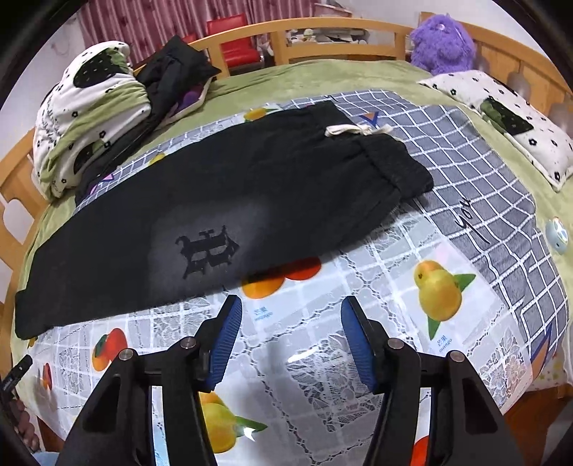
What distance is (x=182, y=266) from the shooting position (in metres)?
0.213

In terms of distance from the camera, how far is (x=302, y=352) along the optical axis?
169mm

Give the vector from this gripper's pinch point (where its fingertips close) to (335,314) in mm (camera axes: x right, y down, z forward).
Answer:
(38, 25, 55)

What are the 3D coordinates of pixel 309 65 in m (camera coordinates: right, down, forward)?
(0.076, -0.735, 0.688)

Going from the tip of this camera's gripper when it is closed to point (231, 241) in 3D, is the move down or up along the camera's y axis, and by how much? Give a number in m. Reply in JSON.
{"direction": "up", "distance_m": 0.040}

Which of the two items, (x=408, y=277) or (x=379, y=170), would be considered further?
(x=379, y=170)

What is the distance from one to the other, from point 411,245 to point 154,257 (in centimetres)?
28.7

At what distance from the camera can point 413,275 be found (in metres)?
0.189

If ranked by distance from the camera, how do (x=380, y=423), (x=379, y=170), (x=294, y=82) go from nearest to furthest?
(x=380, y=423), (x=379, y=170), (x=294, y=82)

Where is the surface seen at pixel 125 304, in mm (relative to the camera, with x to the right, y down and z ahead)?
(-202, 73, 207)

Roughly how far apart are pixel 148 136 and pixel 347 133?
1.983ft

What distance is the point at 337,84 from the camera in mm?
544

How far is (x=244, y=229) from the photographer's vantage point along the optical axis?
0.750ft

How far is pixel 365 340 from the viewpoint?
80 mm

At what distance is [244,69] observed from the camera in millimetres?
1233

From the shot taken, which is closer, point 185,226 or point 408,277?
point 408,277

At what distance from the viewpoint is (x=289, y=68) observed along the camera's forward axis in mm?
687

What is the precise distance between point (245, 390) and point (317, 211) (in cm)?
18.6

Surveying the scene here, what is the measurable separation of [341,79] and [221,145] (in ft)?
1.747

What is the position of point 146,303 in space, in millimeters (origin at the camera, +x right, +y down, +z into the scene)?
(-165, 68, 207)

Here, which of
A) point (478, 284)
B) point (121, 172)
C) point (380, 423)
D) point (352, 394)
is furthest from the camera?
point (121, 172)

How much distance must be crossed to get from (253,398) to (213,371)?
120 millimetres

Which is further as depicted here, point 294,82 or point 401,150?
point 294,82

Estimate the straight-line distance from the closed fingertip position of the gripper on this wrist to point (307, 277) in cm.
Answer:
8.2

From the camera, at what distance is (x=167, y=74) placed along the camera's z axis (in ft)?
1.524

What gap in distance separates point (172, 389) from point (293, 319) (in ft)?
0.480

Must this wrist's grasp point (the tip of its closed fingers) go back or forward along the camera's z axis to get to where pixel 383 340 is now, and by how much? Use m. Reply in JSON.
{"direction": "back", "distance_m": 0.052}
